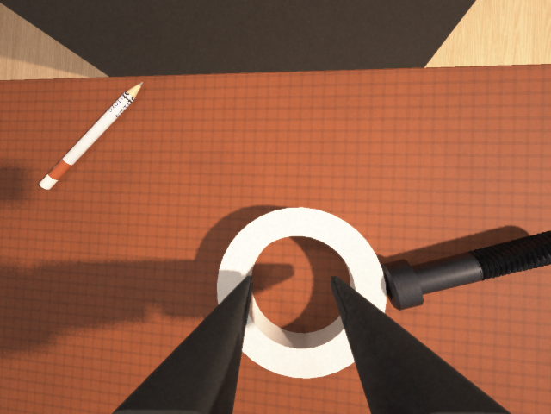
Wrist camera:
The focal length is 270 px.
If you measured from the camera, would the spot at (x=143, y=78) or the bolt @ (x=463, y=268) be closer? the bolt @ (x=463, y=268)
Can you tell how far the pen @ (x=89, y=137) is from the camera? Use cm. 22.4 centimeters
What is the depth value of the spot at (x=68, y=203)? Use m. 0.234 meters
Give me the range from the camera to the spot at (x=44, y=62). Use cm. 105.5 centimeters
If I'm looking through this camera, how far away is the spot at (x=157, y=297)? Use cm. 22.0 centimeters
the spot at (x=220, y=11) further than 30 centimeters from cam yes
